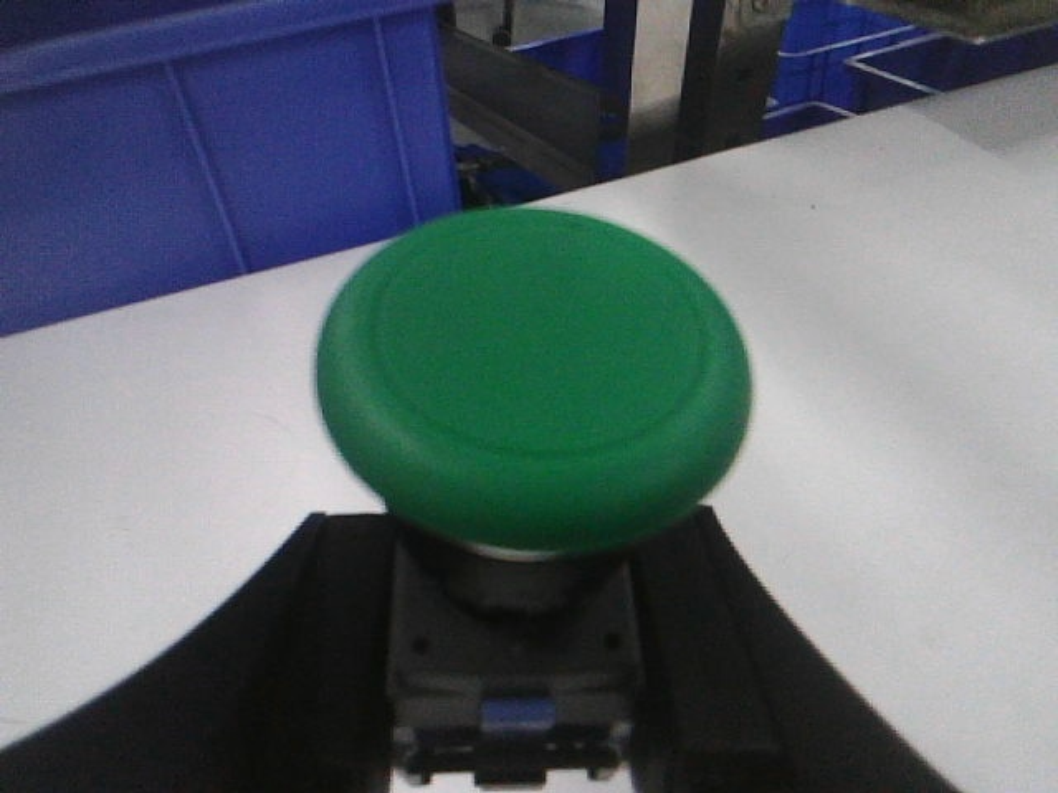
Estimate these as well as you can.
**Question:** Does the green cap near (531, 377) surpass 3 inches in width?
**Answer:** No

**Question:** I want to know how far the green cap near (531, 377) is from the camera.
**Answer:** 3.0 inches from the camera.

